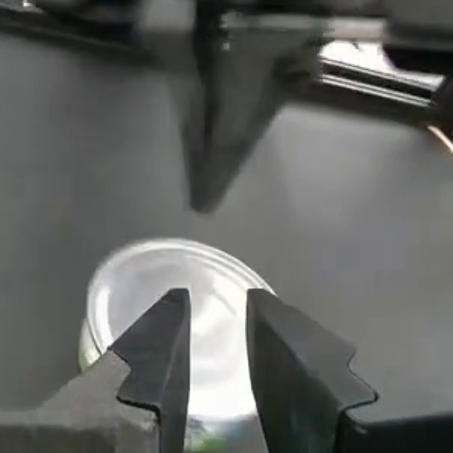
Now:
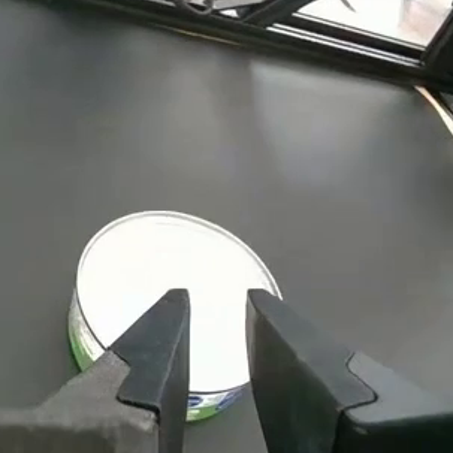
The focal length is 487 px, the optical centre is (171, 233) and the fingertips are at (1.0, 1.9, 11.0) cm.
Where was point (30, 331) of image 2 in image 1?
[40, 358]
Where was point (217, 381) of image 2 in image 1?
[224, 410]
